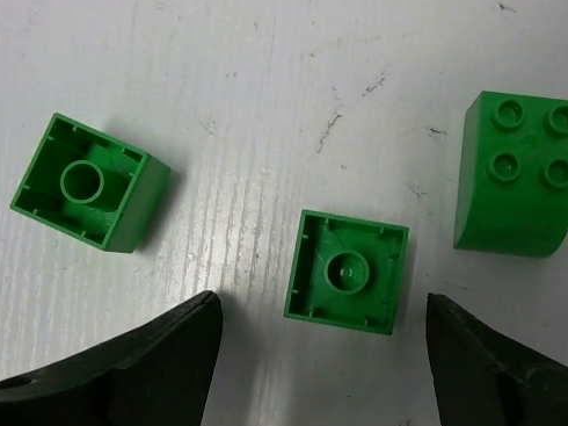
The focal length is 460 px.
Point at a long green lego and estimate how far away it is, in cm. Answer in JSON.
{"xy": [521, 138], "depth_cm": 13.7}
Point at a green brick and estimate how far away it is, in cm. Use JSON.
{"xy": [93, 187], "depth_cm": 14.4}
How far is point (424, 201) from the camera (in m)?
0.16
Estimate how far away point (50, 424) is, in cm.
6.2
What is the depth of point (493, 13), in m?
0.16
